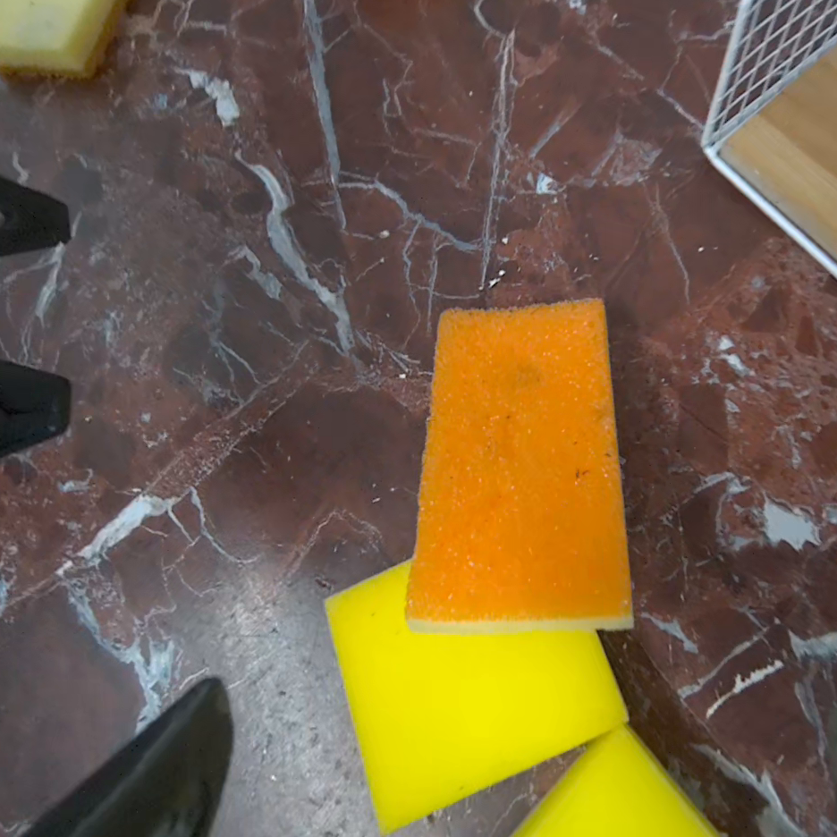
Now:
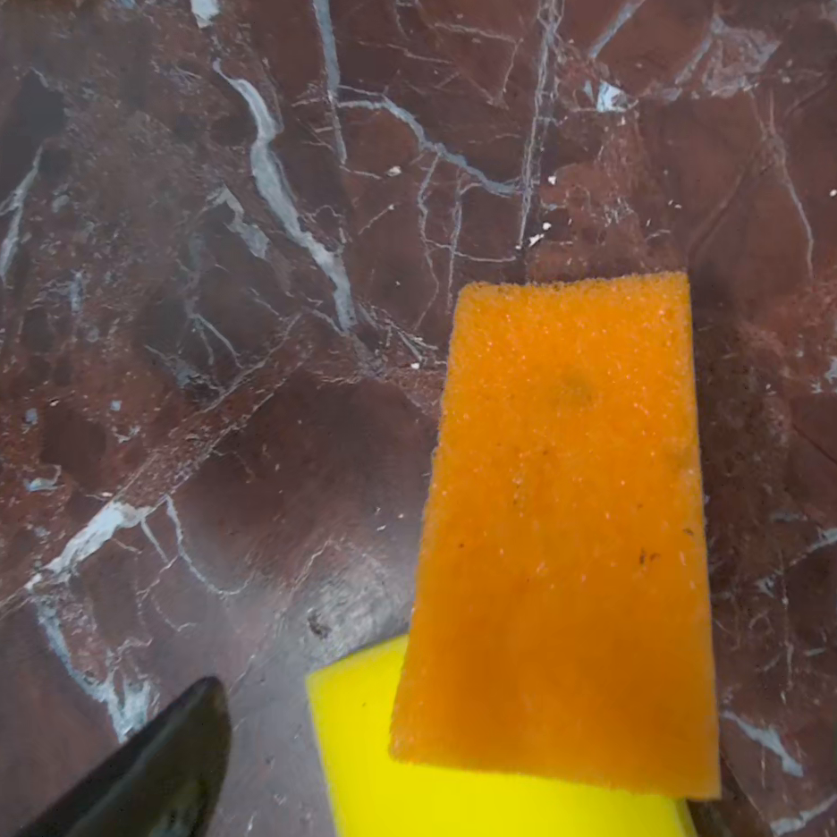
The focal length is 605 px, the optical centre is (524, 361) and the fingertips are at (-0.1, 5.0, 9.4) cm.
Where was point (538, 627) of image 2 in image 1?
[507, 523]
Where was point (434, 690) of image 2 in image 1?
[436, 569]
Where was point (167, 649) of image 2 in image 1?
[190, 613]
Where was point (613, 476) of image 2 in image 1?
[556, 427]
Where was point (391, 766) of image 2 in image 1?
[400, 639]
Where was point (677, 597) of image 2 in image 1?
[601, 495]
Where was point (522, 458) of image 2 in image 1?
[492, 420]
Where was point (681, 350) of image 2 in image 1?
[600, 346]
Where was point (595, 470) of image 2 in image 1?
[543, 424]
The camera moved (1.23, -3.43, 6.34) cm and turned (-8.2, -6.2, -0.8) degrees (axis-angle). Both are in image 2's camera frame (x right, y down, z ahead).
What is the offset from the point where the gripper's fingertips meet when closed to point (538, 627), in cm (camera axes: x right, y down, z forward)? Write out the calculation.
Same point in image 1: (507, 523)
Lens distortion: small
Without the rotation = (507, 523) rotated by (8.2, 6.2, 0.8) degrees = (571, 433)
Parallax in y = 433 - 627 = -194 px
Pixels from centre = 433 - 361 = 72 px
Depth = (focal length * move down - pixels from centre * move ahead) / parallax = (605 * (-3.43) - 72 * 6.34) / (-194) = (-2075.15 - 456.48) / (-194) = -2531.63 / (-194) = 13.0 cm
Right of the camera: about 0.3 cm
Down from the camera: about 5.4 cm
Offset = (right, down, depth) - fingertips = (0.3, 5.4, 13.0) - (-0.1, 5.0, 9.4) = (0.4, 0.4, 3.6) cm
Would closing now pinch that exact spot? no
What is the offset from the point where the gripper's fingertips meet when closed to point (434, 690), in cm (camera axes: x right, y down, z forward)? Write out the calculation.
Same point in image 1: (436, 569)
Lens distortion: small
Without the rotation = (436, 569) rotated by (8.2, 6.2, 0.8) degrees = (502, 474)
Parallax in y = 474 - 690 = -216 px
Pixels from centre = 474 - 361 = 113 px
Depth = (focal length * move down - pixels from centre * move ahead) / parallax = (605 * (-3.43) - 113 * 6.34) / (-216) = (-2075.15 - 716.42) / (-216) = -2791.57 / (-216) = 12.9 cm
Right of the camera: about -1.9 cm
Down from the camera: about 6.5 cm
Offset = (right, down, depth) - fingertips = (-1.9, 6.5, 12.9) - (-0.1, 5.0, 9.4) = (-1.8, 1.5, 3.5) cm
Would closing now pinch that exact spot? no
